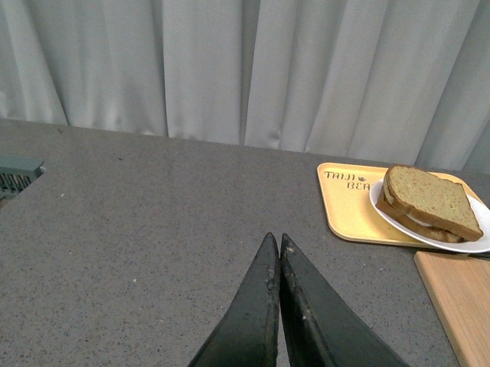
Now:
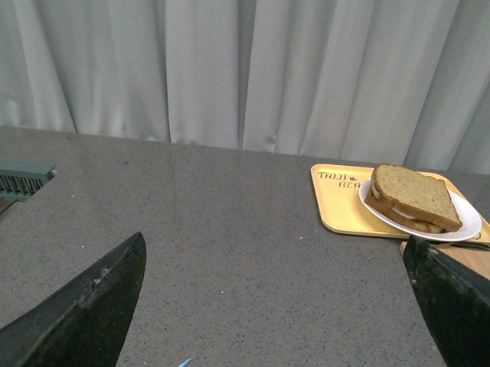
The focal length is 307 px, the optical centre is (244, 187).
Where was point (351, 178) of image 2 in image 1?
[360, 178]
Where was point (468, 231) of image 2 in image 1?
[489, 241]
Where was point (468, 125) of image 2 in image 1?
[486, 122]
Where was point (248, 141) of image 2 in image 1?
[250, 137]
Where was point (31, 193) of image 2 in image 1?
[19, 190]
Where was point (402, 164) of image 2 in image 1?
[414, 164]
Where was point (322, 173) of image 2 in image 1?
[329, 172]
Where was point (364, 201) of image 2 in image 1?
[376, 205]
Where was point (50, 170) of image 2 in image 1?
[39, 167]
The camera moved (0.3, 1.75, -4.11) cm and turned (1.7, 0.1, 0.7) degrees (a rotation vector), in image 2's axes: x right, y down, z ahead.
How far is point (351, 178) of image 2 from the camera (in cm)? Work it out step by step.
In image 1: (360, 178)
Lens distortion: small
Without the rotation = (360, 178) rotated by (-1.7, -0.1, -0.7) degrees = (359, 186)
Shift in x = 359 − 351 = 8 px, too small to triangulate
Depth by eye ≈ 68.3 cm
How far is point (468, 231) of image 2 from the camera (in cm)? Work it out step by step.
In image 1: (489, 241)
Lens distortion: small
Without the rotation = (489, 241) rotated by (-1.7, -0.1, -0.7) degrees = (490, 247)
Shift in x = 490 − 468 = 22 px
Pixels from centre = 490 − 244 = 246 px
Depth = (focal length × move right − pixels from centre × move ahead) ÷ shift = (307 × 0.3 − 246 × (-4.11)) ÷ 22 = (92.1 − (-1011.06)) ÷ 22 = 1103.16 ÷ 22 = 50.1 cm
